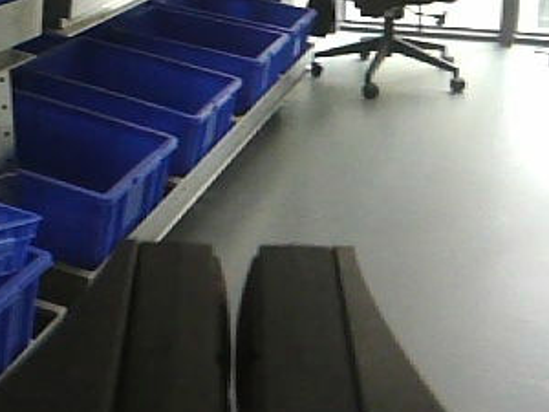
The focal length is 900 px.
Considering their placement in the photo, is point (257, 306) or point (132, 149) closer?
point (257, 306)

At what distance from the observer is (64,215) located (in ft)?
5.867

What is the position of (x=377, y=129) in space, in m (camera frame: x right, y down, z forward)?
(0.367, -0.276, 3.263)

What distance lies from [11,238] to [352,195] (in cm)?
154.6

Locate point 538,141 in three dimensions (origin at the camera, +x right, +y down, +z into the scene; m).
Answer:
(0.886, -0.221, 3.136)

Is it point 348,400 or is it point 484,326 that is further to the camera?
point 484,326

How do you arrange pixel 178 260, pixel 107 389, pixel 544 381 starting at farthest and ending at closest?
1. pixel 544 381
2. pixel 178 260
3. pixel 107 389

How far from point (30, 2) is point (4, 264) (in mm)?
413

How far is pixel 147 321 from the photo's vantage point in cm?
10.2

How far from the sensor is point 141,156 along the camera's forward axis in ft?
6.828

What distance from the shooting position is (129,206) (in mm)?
1842

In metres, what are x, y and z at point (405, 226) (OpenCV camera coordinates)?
(0.349, 0.051, 2.496)

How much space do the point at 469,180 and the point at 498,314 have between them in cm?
80.3

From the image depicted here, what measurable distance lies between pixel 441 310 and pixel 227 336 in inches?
79.74

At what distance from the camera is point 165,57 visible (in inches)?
101.26

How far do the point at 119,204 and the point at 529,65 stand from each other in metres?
2.782

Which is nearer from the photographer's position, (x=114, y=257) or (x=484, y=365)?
(x=114, y=257)

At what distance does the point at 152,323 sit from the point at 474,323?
78.62 inches

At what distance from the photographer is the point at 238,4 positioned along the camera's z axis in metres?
3.358

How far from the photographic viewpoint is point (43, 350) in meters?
0.095

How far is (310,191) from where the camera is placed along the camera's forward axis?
2715 millimetres

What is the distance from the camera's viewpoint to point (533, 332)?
200.7 cm

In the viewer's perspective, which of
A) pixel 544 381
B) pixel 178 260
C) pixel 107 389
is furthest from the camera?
pixel 544 381
